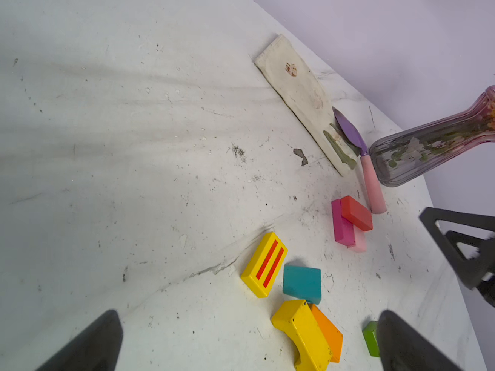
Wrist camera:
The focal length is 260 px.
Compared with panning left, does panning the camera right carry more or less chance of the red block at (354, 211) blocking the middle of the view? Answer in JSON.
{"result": "more"}
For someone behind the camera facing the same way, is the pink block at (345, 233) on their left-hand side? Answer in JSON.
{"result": "no"}
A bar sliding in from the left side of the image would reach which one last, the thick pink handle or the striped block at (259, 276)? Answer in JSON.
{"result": "the thick pink handle"}
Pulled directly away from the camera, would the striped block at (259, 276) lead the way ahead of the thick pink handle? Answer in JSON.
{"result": "no"}
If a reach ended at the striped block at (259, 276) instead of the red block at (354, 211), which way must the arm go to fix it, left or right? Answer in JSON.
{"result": "right"}
